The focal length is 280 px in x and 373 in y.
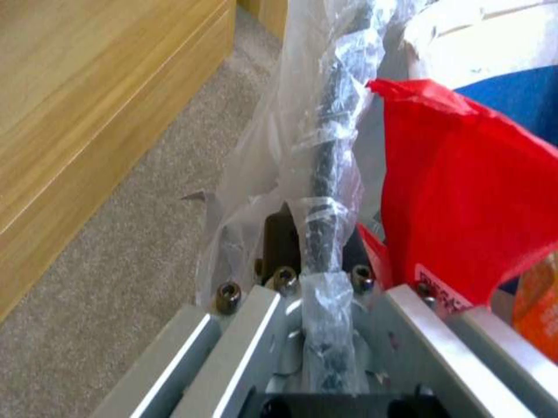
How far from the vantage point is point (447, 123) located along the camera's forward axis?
0.309 feet

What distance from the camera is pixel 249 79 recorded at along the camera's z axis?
469 millimetres

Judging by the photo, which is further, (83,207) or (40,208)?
(83,207)

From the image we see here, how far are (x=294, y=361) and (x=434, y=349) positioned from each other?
45 millimetres

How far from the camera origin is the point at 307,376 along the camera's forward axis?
8.8 centimetres

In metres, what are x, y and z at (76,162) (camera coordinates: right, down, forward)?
(-0.205, -0.037, 0.285)

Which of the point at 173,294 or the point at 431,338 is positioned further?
the point at 173,294

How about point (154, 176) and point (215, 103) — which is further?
point (215, 103)

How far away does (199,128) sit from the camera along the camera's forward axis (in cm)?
42.1

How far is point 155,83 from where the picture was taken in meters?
0.340

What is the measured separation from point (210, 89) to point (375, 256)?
15.25 inches

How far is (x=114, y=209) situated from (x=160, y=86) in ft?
0.430

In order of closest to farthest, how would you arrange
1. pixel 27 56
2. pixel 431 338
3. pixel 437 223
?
pixel 431 338, pixel 437 223, pixel 27 56

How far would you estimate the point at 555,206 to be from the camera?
0.259ft

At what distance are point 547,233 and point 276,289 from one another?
83mm

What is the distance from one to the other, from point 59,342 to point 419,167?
371mm

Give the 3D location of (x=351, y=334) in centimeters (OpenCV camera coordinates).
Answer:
(2.4, 3.0, 9.1)

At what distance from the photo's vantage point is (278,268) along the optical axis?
0.359 feet

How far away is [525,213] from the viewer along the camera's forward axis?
8.4cm

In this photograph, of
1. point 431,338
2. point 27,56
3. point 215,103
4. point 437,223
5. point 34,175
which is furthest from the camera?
point 215,103

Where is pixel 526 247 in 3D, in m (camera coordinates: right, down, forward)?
(0.076, 0.008, 0.086)

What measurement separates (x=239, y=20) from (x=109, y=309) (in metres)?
0.404

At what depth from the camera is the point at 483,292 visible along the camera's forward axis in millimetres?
97
